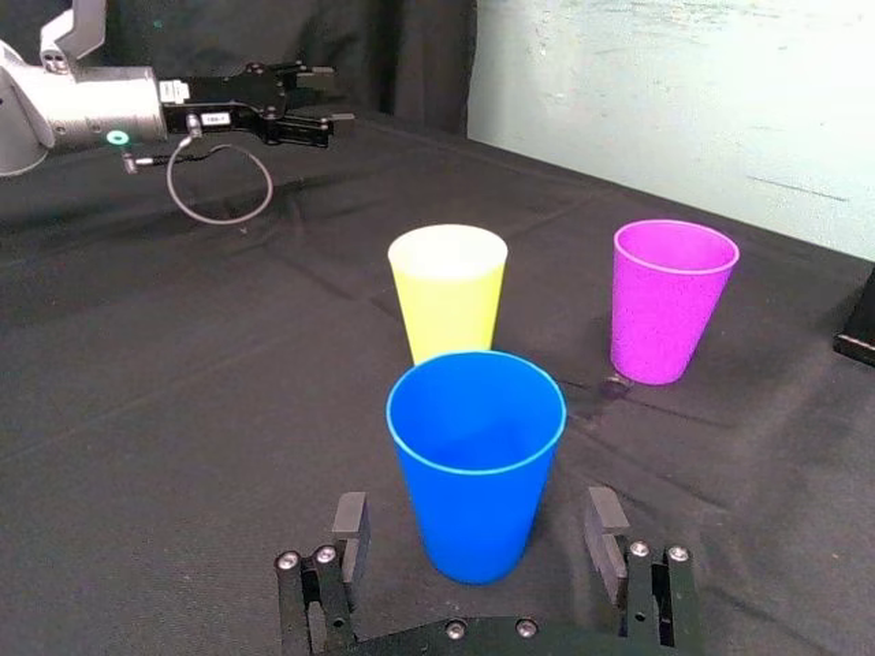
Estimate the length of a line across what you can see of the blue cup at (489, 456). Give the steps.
True size ≈ 8.7 cm
Edges: (458, 353), (519, 557)
Size in pixels = √((519 - 458)² + (557 - 353)²) = 213 px
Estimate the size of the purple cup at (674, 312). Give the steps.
True size ≈ 9.4 cm
Edges: (673, 382), (677, 221)
Size in pixels = √((677 - 673)² + (382 - 221)²) = 161 px
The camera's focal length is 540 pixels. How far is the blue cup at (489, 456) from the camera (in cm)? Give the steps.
Distance from the camera = focal length · true size / size in pixels = 540 · 8.7 / 213 = 22.1 cm
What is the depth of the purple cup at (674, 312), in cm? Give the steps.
Distance from the camera = focal length · true size / size in pixels = 540 · 9.4 / 161 = 31.5 cm
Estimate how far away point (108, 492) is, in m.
0.267
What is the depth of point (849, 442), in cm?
28.1
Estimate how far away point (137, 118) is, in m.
0.406
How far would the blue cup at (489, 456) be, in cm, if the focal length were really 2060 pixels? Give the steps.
Distance from the camera = focal length · true size / size in pixels = 2060 · 8.7 / 213 = 84.1 cm
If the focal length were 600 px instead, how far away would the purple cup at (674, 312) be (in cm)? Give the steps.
Distance from the camera = focal length · true size / size in pixels = 600 · 9.4 / 161 = 35.0 cm
